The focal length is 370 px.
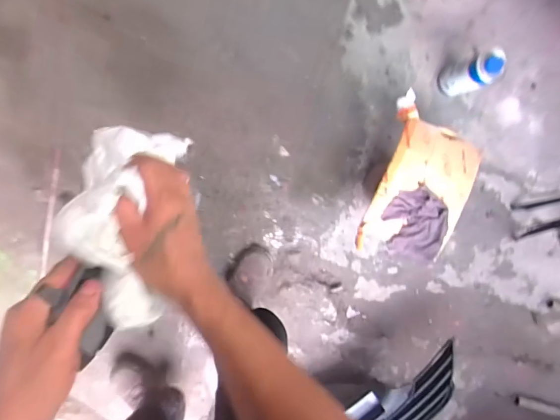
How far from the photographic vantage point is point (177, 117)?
1091 mm

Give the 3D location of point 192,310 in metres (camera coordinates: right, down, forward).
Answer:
(-0.082, 0.094, 0.348)

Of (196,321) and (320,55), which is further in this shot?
(320,55)

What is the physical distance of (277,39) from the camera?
1.095 metres

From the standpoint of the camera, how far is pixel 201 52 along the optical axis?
1.054m

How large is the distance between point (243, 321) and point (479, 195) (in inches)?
42.73

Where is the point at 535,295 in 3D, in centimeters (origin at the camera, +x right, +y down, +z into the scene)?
(84.5, 28.2, 123.3)

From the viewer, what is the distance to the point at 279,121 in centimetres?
111.4

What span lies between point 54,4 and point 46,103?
282 mm

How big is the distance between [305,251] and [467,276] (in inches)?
21.50

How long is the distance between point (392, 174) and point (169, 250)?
72.5 centimetres

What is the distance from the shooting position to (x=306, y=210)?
1148 millimetres

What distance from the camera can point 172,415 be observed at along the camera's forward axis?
974 millimetres

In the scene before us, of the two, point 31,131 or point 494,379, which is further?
point 494,379

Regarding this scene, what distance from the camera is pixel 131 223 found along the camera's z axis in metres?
0.341

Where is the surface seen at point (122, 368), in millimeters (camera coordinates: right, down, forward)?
(-460, 463, 1089)

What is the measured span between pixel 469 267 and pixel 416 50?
70.0 cm

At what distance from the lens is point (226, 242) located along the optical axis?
44.21 inches

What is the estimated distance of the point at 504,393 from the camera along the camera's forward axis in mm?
1247

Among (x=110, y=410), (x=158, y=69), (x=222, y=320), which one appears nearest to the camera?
(x=222, y=320)

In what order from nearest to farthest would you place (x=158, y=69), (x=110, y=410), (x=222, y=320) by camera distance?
1. (x=222, y=320)
2. (x=158, y=69)
3. (x=110, y=410)

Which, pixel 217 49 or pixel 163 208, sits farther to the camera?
pixel 217 49

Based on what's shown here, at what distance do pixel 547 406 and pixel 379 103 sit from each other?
1.118 meters
